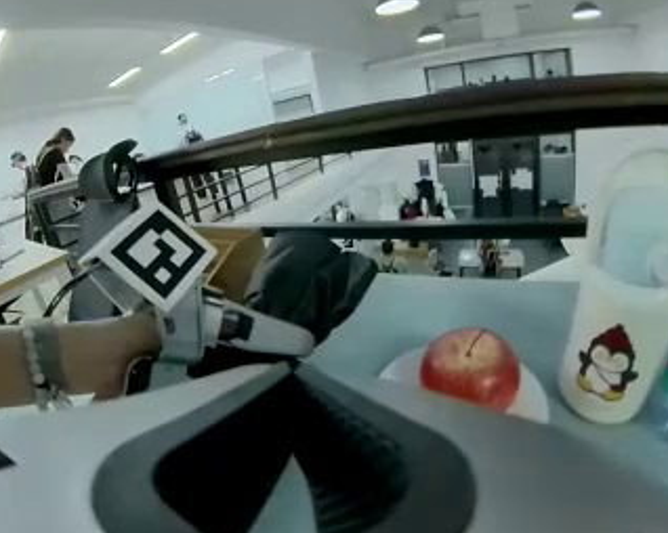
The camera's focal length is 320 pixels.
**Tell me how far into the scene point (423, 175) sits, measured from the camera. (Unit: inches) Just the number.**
267.5

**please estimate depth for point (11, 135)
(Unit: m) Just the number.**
3.136

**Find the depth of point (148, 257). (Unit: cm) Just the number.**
20.0

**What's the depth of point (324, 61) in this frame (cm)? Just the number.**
459.2

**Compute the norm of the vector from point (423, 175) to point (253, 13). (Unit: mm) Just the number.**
5088

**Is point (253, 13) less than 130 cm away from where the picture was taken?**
no

